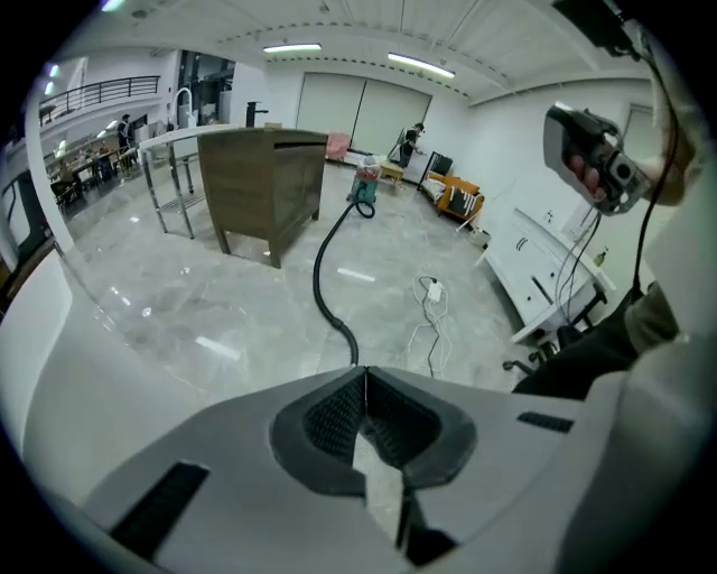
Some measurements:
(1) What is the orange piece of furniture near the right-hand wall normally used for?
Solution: Sitting on.
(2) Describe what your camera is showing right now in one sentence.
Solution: A fisheye view over a gripper shows a bright room with a shiny tiled floor, a brown wooden cabinet, a long black hose, white drawers, an orange seat and a few people.
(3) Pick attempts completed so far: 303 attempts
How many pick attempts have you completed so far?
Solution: 303 attempts.
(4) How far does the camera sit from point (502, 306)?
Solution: 127.0 cm.
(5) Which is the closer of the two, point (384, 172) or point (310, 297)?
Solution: Point (310, 297).
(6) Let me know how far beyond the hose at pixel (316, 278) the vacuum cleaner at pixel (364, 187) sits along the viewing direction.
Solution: 99.6 cm.
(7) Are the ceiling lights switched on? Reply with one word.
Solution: Yes
